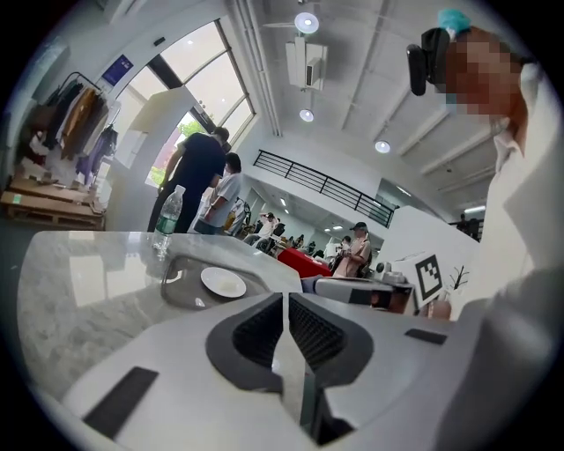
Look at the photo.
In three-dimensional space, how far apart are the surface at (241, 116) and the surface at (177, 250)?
5.33 meters.
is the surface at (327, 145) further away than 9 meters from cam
No.
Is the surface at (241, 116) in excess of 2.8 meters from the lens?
Yes.
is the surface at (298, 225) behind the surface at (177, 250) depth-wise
Yes.
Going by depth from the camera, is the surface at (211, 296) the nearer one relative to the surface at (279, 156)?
Yes.
